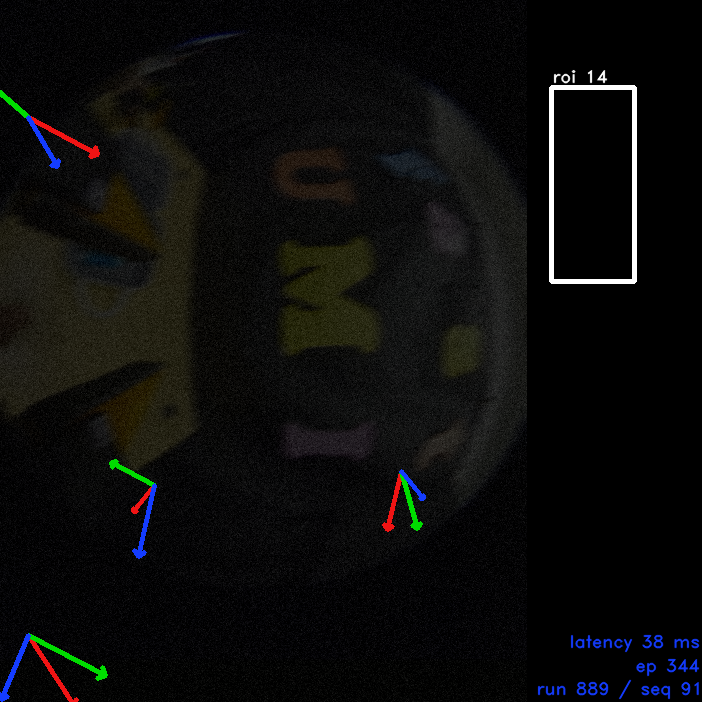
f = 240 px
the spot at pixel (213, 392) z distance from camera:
80.8 centimeters
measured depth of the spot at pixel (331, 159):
66.5 centimeters
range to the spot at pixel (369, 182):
63.9 centimeters
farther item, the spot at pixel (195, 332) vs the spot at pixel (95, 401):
the spot at pixel (195, 332)
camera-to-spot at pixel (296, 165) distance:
70.0 centimeters
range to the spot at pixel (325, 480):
73.9 centimeters
